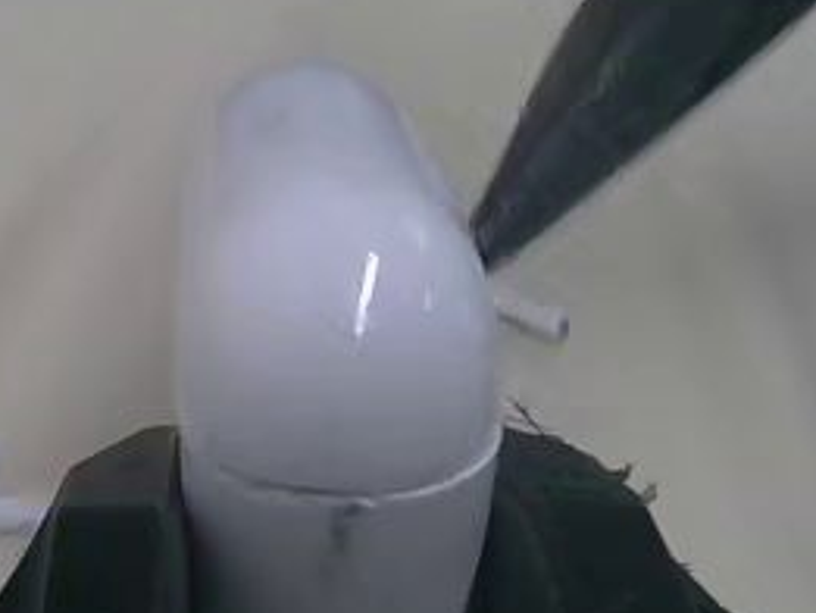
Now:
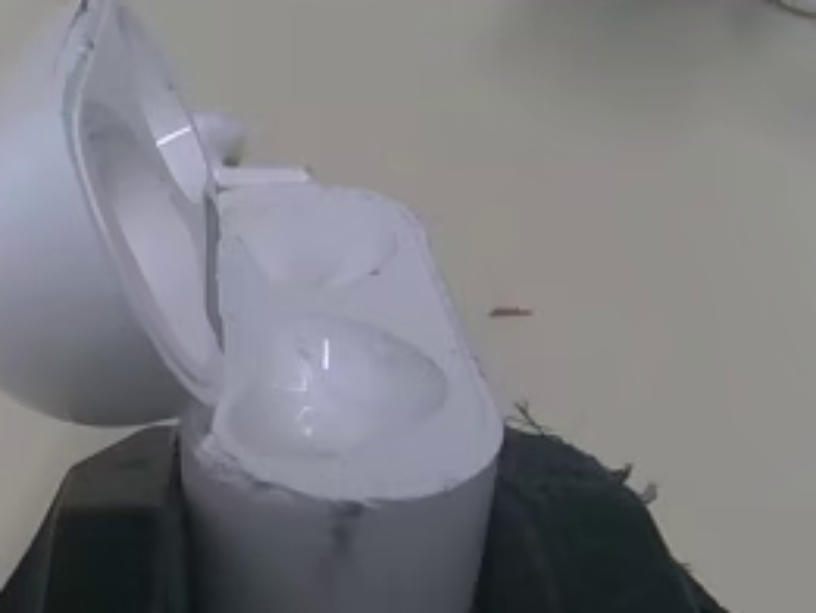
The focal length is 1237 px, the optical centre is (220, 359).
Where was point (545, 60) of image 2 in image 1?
hidden
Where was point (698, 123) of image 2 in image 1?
hidden
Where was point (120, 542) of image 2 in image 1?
on the gripper
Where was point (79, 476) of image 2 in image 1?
on the gripper
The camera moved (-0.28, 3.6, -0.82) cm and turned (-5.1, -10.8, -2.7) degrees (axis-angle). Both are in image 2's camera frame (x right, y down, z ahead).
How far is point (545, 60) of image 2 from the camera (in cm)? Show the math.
In image 1: hidden, so can't triangulate
Depth by eye ≈ 27.0 cm
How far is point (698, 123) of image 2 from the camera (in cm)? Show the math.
In image 1: hidden, so can't triangulate
Depth by eye ≈ 25.2 cm
